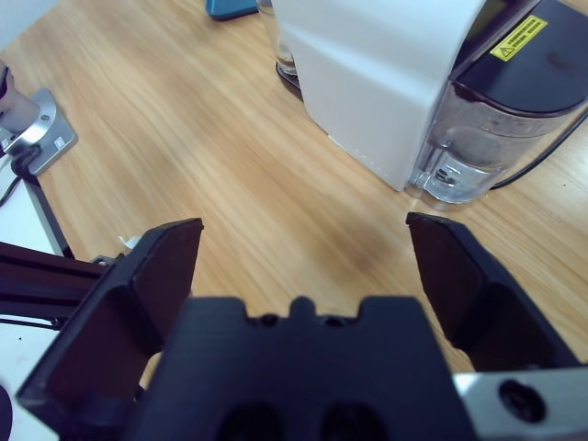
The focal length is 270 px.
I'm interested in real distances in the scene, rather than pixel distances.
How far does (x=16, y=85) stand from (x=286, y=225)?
2.287 ft

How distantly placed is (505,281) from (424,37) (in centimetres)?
16.0

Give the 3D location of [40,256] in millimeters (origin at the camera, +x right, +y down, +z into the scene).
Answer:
(-229, 20, 234)

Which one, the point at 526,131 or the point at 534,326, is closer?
the point at 534,326

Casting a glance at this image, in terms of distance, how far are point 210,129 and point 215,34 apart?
201 mm

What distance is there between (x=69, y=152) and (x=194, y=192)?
26.6cm

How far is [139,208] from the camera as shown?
0.394 meters

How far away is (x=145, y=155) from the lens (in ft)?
1.381

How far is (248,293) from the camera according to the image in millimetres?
327

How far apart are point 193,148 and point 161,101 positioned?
12.3 centimetres

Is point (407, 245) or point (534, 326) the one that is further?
point (407, 245)

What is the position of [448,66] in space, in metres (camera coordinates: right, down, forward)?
(0.091, -0.104, 0.168)

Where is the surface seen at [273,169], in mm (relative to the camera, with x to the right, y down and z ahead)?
(-39, -88, 372)

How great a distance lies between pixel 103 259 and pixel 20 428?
0.261 meters

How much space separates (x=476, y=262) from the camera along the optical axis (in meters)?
0.083

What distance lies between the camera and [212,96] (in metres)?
0.432

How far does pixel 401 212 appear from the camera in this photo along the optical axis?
322 millimetres

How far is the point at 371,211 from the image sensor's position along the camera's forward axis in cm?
32.9

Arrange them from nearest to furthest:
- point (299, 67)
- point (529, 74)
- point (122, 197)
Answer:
point (529, 74), point (299, 67), point (122, 197)

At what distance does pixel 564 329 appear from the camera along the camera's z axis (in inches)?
10.15

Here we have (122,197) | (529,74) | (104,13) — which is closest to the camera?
(529,74)

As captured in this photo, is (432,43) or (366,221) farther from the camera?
(366,221)

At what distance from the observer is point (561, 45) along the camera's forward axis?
163 millimetres
